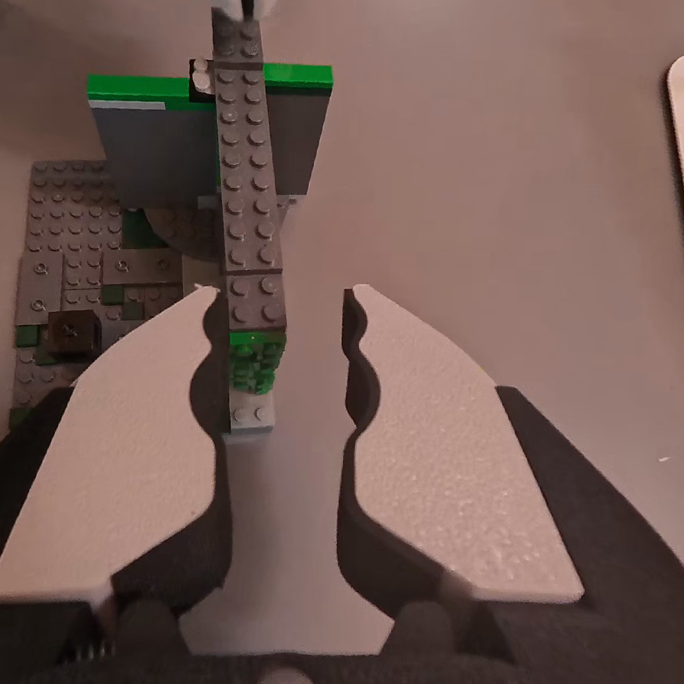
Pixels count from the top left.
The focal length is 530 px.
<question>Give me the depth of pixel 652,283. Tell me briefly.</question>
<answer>Looks like 0.270 metres.</answer>
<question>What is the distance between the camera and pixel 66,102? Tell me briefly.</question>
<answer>Estimated at 0.239 metres.</answer>
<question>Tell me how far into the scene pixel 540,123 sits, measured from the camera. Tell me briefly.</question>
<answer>Roughly 0.291 metres.</answer>
